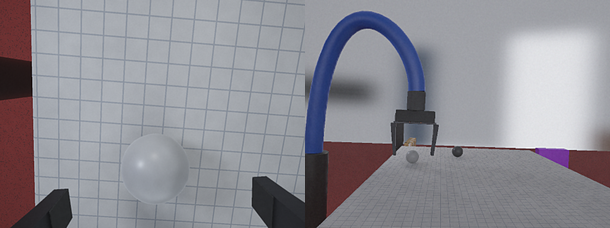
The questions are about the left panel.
Find the real distance, not the image one, between point x=263, y=1 and point x=281, y=8.
0.013 m

Find the real distance, not the image one, between point x=202, y=178 and point x=267, y=134.
a) 0.058 m b) 0.111 m
a

Find the real distance, not the image one, between point x=37, y=97 and point x=278, y=142.
a) 0.281 m b) 0.175 m
b

